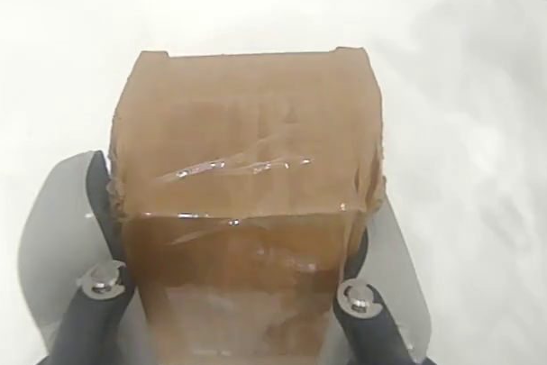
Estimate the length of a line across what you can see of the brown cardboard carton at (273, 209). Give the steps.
True size ≈ 6.0 cm
Edge pixels: (118, 213), (376, 207)
Apparent size = √((376 - 118)² + (213 - 207)²) = 258 px
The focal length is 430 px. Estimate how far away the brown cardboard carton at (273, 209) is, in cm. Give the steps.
Distance = focal length × true size / apparent size = 430 × 6.0 / 258 = 10.0 cm
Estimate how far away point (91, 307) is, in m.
0.088
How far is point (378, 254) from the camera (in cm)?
10.7
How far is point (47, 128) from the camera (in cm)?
29.3
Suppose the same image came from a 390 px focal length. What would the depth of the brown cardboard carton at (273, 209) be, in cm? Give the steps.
Distance = focal length × true size / apparent size = 390 × 6.0 / 258 = 9.1 cm
